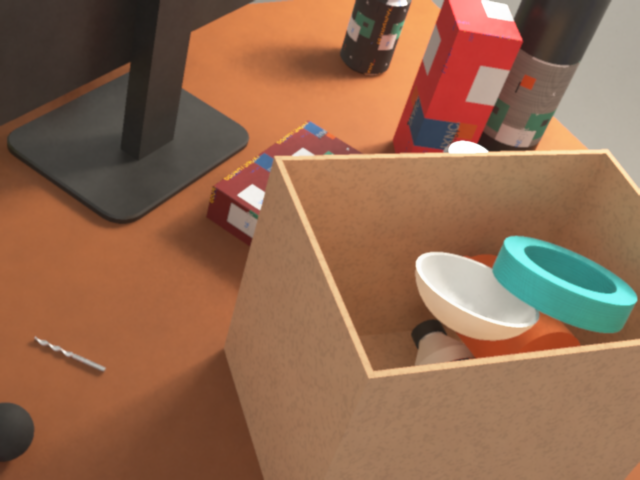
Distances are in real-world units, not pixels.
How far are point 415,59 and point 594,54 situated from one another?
66.20 inches

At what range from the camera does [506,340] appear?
71.9 cm

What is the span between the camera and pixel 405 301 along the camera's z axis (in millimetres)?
836

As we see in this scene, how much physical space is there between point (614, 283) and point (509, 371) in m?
0.175

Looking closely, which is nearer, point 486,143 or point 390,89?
point 486,143

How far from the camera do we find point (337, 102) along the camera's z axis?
3.696 ft

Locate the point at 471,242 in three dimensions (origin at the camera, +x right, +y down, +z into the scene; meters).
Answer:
(0.133, 0.002, 0.803)

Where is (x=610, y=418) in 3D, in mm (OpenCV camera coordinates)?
(215, 132, 681)

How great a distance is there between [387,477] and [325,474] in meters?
0.054

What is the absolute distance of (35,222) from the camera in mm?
862

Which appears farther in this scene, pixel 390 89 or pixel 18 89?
pixel 390 89

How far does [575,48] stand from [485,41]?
127 mm

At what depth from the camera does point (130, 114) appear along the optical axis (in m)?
0.917

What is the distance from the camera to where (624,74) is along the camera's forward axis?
8.860ft

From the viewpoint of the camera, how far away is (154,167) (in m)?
0.944

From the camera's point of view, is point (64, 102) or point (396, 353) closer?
point (396, 353)

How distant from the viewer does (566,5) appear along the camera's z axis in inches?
37.59
